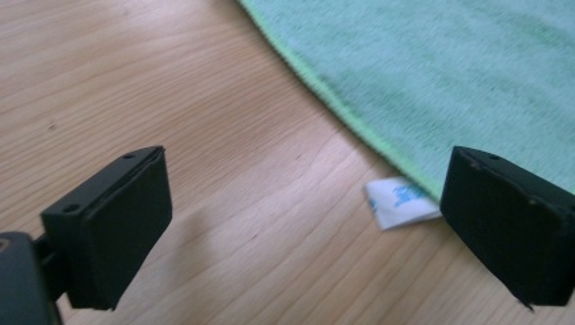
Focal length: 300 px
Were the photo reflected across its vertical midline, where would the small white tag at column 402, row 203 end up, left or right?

left

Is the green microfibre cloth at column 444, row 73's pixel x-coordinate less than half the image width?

no

